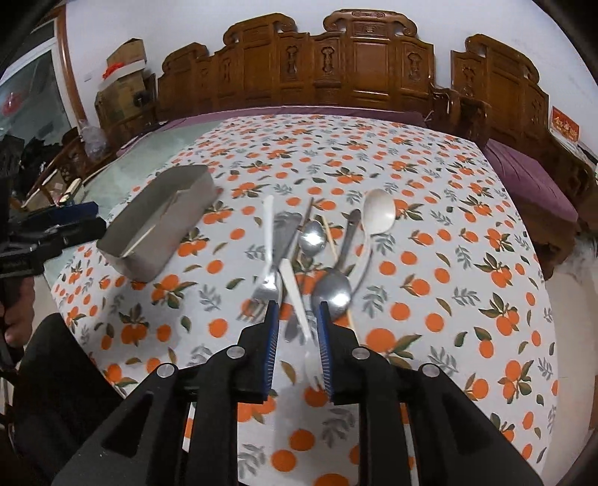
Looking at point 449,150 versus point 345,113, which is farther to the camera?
point 345,113

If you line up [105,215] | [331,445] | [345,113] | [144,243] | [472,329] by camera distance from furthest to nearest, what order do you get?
[345,113], [105,215], [144,243], [472,329], [331,445]

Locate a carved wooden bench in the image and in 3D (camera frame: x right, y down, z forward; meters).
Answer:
(354, 67), at (0.314, -1.016, 0.931)

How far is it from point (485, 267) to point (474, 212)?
0.384ft

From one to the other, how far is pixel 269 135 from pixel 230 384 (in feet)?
1.93

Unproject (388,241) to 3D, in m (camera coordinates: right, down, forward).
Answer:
(0.110, -0.013, 0.266)

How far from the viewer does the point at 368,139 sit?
0.47 meters

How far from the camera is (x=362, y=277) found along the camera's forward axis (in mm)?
237

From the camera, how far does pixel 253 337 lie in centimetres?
9.0

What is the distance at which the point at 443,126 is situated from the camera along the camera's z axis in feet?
2.01

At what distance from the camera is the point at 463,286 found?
8.31 inches

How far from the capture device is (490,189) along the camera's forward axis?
32.8 centimetres

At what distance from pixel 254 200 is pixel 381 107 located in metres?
1.10

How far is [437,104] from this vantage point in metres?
0.70

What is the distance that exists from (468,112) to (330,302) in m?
0.93

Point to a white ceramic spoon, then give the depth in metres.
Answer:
(377, 213), 0.275 metres

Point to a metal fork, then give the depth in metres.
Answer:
(267,285), 0.239 metres

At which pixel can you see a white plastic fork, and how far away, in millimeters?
(295,291), 232 millimeters

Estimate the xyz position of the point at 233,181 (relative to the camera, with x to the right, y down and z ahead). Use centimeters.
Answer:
(-11.6, -12.8, 39.5)

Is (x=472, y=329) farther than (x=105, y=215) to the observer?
No

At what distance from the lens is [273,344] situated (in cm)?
9.1
